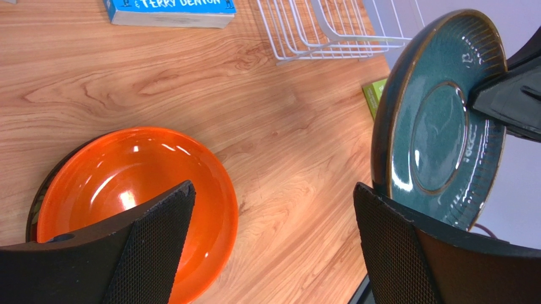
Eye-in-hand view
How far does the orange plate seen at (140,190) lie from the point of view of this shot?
Approx. 235 millimeters
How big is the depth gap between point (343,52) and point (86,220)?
Approx. 299 millimeters
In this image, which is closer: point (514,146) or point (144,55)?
Point (144,55)
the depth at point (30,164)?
Approx. 202 millimeters
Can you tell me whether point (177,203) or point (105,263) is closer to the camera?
Point (105,263)
